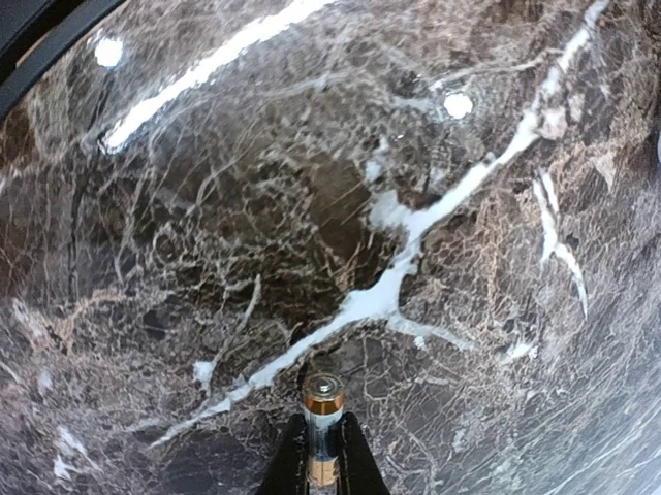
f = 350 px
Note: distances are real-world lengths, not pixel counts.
Distance between the spot at pixel (38, 266) and the spot at pixel (169, 224) please Answer: 49 millimeters
Give me the depth of the spot at pixel (183, 120). Answer: 82 millimeters
Tell me the distance from the viewpoint to the spot at pixel (38, 266). Answer: 86 millimeters
Quick one: depth of the spot at pixel (488, 138)? Answer: 94 millimeters
Which one is closer up, the spot at pixel (84, 168) or the spot at pixel (568, 178)? Answer: The spot at pixel (84, 168)
How far does the spot at pixel (528, 295) lie from the point of view of this shot? Answer: 112 millimeters
Give me the direct distance from the spot at pixel (568, 178) to the spot at pixel (528, 295). Answer: 44 millimeters
depth from camera for the spot at pixel (169, 224) Answer: 89 millimeters
